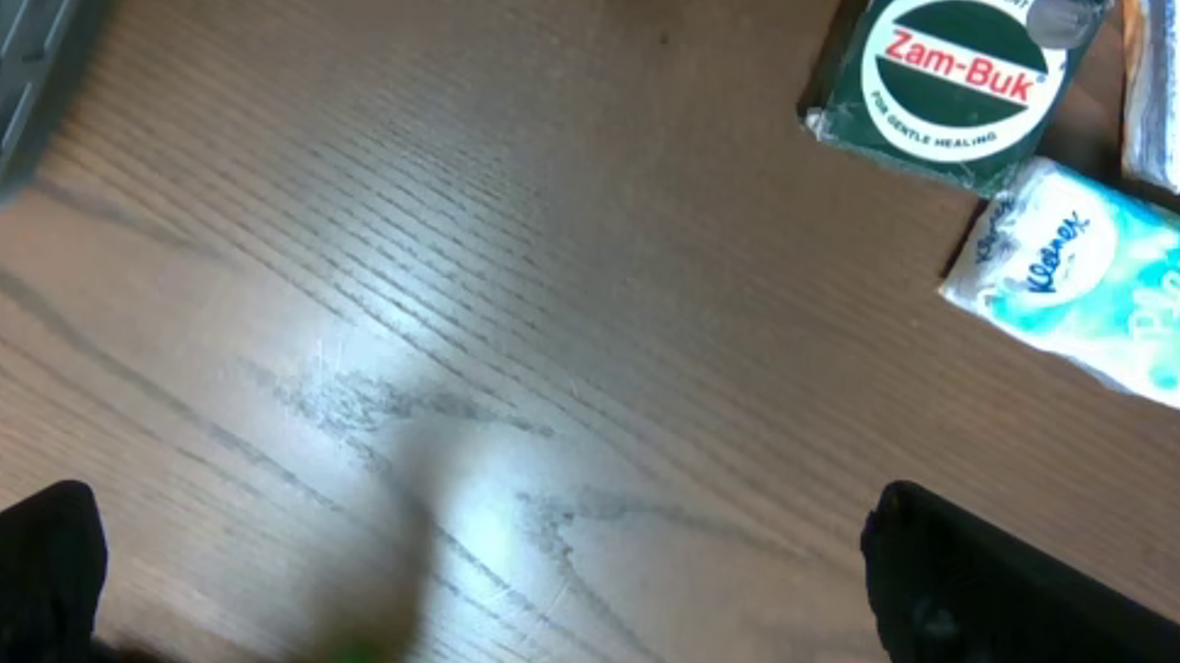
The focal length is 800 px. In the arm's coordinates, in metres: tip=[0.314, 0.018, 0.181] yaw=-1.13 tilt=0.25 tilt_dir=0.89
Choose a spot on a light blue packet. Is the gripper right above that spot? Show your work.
Light blue packet: pixel (1100, 276)
Going straight down, the gripper lands at: (532, 220)
Gap right in the image ≈ 0.170 m
Gap up in the image ≈ -0.005 m
Image right, in the arm's axes = (cos(yaw), sin(yaw)) = (cos(-1.13), sin(-1.13)) = (0.427, -0.904)
Image up, in the arm's axes = (-sin(yaw), cos(yaw)) = (0.904, 0.427)
Move = gap right * image right + gap up * image up = 0.170 * (0.427, -0.904) + (-0.005) * (0.904, 0.427) = (0.068, -0.156) m
New position = tip + move = (0.314, 0.018) + (0.068, -0.156) = (0.382, -0.138) m
Distance to move = sqrt(0.068^2 + (-0.156)^2) = 0.170 m
Lined up (within 0.02 m)? 0.170 >= 0.02, so no
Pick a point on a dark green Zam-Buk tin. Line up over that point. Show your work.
Dark green Zam-Buk tin: pixel (949, 67)
Going straight down, the gripper lands at: (532, 220)
Gap right in the image ≈ 0.121 m
Gap up in the image ≈ 0.056 m
Image right, in the arm's axes = (cos(yaw), sin(yaw)) = (cos(-1.13), sin(-1.13)) = (0.427, -0.904)
Image up, in the arm's axes = (-sin(yaw), cos(yaw)) = (0.904, 0.427)
Move = gap right * image right + gap up * image up = 0.121 * (0.427, -0.904) + 0.056 * (0.904, 0.427) = (0.102, -0.085) m
New position = tip + move = (0.314, 0.018) + (0.102, -0.085) = (0.416, -0.067) m
Distance to move = sqrt(0.102^2 + (-0.085)^2) = 0.133 m
Lined up to begin with (within 0.02 m)? 0.133 >= 0.02, so no
